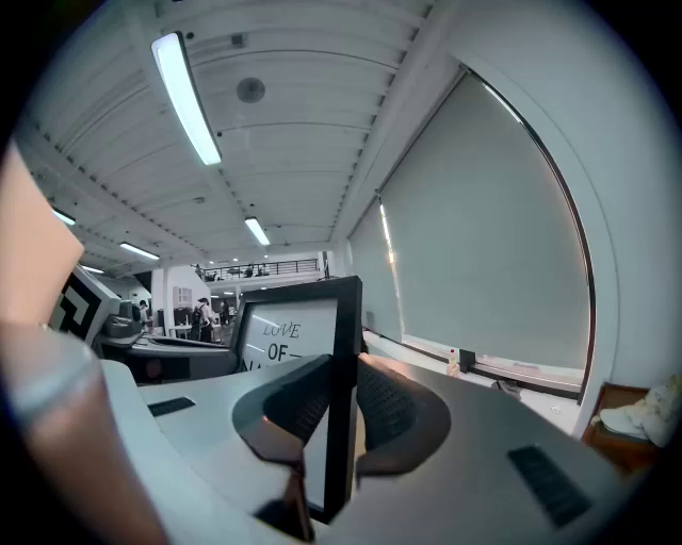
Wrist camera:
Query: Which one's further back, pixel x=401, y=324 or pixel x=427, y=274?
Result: Pixel x=401, y=324.
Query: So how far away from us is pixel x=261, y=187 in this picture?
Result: 2.56 m.
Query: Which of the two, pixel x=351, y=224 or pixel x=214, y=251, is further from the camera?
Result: Pixel x=214, y=251.
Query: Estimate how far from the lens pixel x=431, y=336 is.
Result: 1.62 m.
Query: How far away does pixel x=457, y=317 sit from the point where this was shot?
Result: 1.26 m.
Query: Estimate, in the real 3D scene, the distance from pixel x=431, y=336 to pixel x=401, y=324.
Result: 0.62 m.
